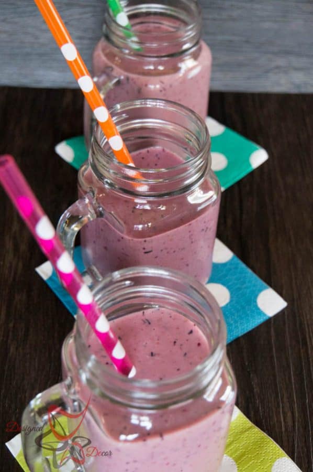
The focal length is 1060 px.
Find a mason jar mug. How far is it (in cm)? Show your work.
Position in the image: (148, 196)
Opposite edges: (123, 267), (176, 104)
Apparent span = √((176 - 123)² + (267 - 104)²) = 171 px
Physical span ≈ 9.8 cm
Distance = focal length × physical span / apparent span = 1060 × 9.8 / 171 = 60.7 cm
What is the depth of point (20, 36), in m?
0.832
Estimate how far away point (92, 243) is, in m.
0.630
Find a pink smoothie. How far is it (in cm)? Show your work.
Position in the image: (152, 227)
Opposite edges: (84, 227), (215, 228)
Apparent span = √((215 - 84)² + (228 - 227)²) = 131 px
Physical span ≈ 7.6 cm
Distance = focal length × physical span / apparent span = 1060 × 7.6 / 131 = 61.5 cm
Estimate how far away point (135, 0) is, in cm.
76.7
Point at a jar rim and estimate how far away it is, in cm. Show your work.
Position in the image: (145, 385)
Opposite edges: (93, 389), (209, 292)
Apparent span = √((209 - 93)² + (389 - 292)²) = 151 px
Physical span ≈ 7.3 cm
Distance = focal length × physical span / apparent span = 1060 × 7.3 / 151 = 51.2 cm
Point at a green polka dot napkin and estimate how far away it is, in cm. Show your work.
Position in the image: (222, 151)
Opposite edges: (55, 149), (267, 156)
Apparent span = √((267 - 55)² + (156 - 149)²) = 212 px
Physical span ≈ 15.6 cm
Distance = focal length × physical span / apparent span = 1060 × 15.6 / 212 = 78.0 cm
